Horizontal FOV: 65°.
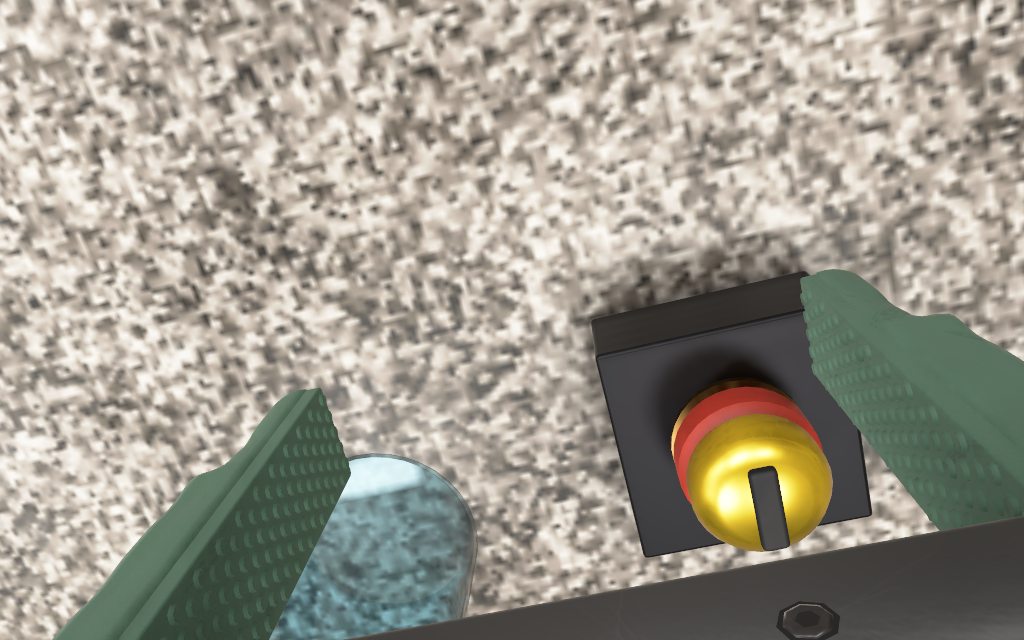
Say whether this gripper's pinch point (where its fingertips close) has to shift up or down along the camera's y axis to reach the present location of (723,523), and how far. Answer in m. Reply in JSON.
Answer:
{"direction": "down", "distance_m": 0.060}

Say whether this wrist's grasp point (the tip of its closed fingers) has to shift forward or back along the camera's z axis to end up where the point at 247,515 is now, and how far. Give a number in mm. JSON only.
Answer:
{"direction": "back", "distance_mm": 43}

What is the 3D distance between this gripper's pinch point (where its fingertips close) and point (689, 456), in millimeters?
143

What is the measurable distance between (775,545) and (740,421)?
46 millimetres

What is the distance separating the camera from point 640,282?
0.368 meters

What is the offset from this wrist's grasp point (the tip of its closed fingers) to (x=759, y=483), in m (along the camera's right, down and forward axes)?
(0.075, 0.043, 0.096)

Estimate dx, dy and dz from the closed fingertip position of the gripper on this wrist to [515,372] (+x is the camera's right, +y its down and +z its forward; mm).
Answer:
(-10, 11, 201)

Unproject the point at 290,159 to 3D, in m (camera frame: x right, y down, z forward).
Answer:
(-0.100, -0.072, 0.359)

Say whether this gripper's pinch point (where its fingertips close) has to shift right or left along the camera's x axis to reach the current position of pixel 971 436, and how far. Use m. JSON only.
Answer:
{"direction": "right", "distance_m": 0.047}

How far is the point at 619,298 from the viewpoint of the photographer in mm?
371

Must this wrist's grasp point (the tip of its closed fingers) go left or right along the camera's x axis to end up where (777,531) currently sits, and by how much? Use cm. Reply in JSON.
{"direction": "right", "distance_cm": 8.3}

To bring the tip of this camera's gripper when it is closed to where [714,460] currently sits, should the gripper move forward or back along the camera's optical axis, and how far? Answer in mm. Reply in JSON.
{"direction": "forward", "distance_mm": 104}

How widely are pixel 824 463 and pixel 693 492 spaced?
0.157ft

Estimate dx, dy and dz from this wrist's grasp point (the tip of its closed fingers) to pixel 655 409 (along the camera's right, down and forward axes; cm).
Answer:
(4.8, 2.3, 14.9)

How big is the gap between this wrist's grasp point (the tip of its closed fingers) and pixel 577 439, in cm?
21.6

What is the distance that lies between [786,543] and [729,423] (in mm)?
47

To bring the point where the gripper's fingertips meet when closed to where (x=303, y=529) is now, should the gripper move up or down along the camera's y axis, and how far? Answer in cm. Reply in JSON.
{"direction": "down", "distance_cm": 2.8}

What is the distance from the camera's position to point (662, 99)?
342 mm

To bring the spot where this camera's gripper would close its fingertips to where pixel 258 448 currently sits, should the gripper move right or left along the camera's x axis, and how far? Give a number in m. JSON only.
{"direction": "left", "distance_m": 0.062}

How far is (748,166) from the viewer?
34.9 centimetres
